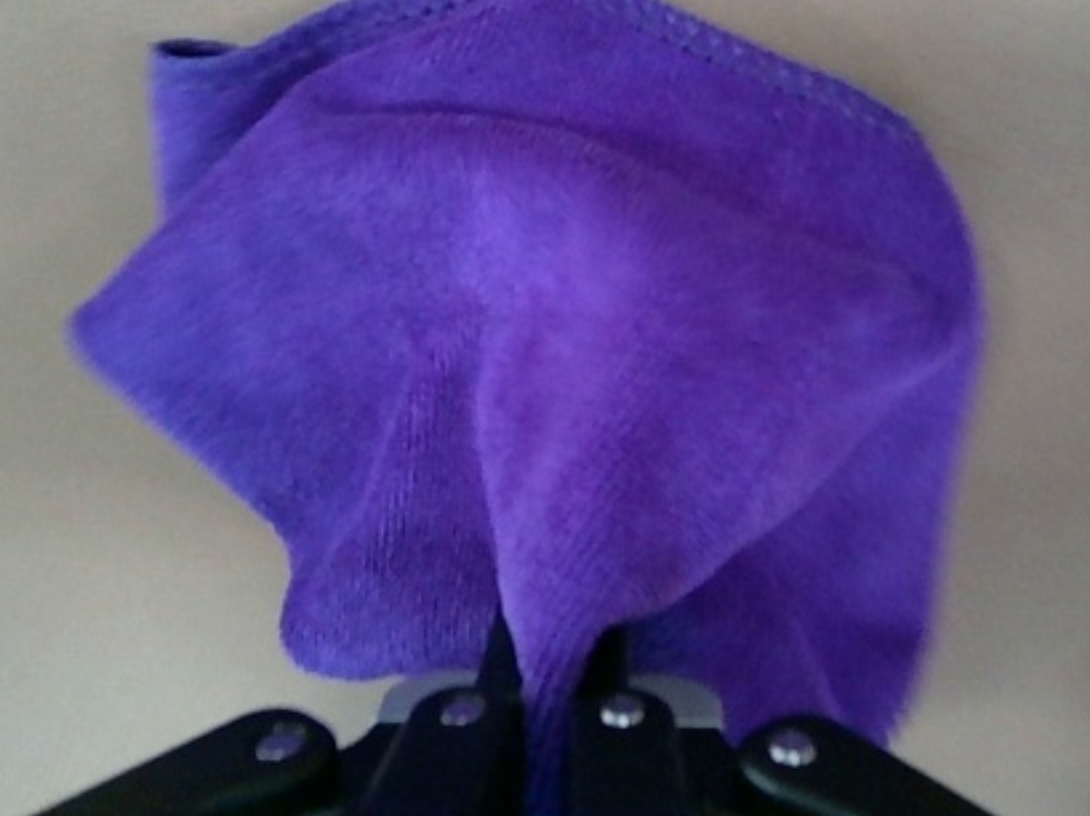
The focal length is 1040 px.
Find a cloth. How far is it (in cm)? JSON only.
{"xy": [555, 393], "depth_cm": 15.0}
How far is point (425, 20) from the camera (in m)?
0.17
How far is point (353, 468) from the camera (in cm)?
17.3
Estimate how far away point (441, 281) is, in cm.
16.3
